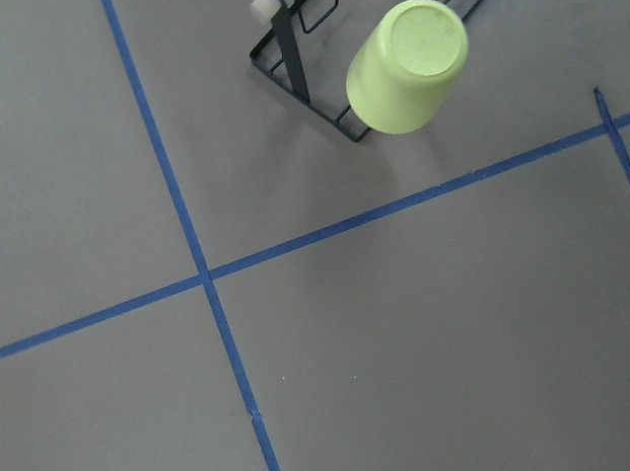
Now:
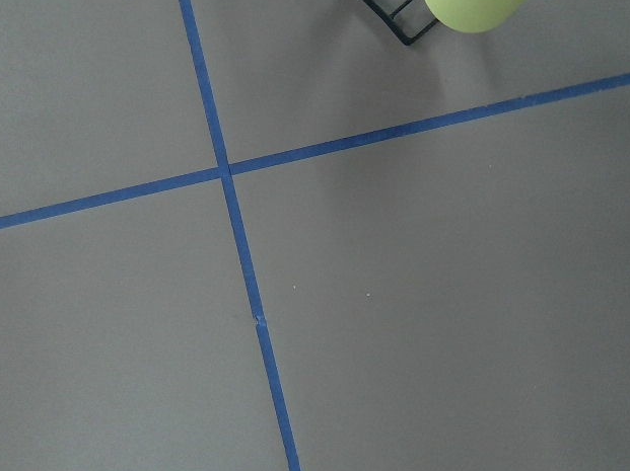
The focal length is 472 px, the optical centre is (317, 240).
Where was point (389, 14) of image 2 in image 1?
[334, 119]
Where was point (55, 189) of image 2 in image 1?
[54, 314]
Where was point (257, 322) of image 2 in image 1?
[252, 417]
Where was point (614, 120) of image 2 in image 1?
[563, 180]
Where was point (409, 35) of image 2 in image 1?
[356, 134]
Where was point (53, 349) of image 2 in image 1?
[64, 466]
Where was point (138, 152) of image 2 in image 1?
[126, 270]
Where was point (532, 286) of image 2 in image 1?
[512, 349]
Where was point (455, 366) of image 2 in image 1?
[449, 438]
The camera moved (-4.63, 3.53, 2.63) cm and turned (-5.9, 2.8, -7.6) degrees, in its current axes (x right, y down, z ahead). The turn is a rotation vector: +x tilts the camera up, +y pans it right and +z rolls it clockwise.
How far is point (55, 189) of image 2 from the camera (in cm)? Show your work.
Match in image 1: (54, 314)
Lens distortion: small
Corrected for the turn = (54, 314) rotated by (5.9, -2.8, 7.6) degrees = (20, 229)
Disparity in y = 229 − 189 = 40 px
Pixels from centre = 229 − 240 = -11 px
Depth = (focal length × move down − pixels from centre × move ahead) ÷ disparity = (472 × 3.53 − (-11) × 2.63) ÷ 40 = (1666.16 − (-28.93)) ÷ 40 = 1695.09 ÷ 40 = 42.4 cm
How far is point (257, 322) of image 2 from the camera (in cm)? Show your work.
Match in image 1: (252, 417)
Lens distortion: small
Corrected for the turn = (252, 417) rotated by (5.9, -2.8, 7.6) degrees = (212, 354)
Disparity in x = 212 − 257 = -45 px
Pixels from centre = 212 − 317 = -105 px
Depth = (focal length × move right − pixels from centre × move ahead) ÷ disparity = (472 × (-4.63) − (-105) × 2.63) ÷ (-45) = (-2185.36 − (-276.15)) ÷ (-45) = -1909.21 ÷ (-45) = 42.4 cm
